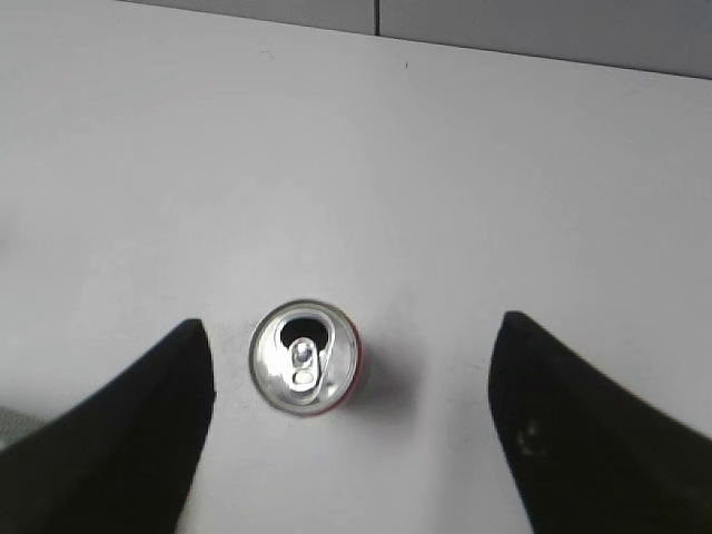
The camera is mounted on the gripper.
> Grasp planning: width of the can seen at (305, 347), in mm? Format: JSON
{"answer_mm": 54}
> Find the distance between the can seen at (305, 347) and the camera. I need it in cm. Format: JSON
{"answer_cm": 26}
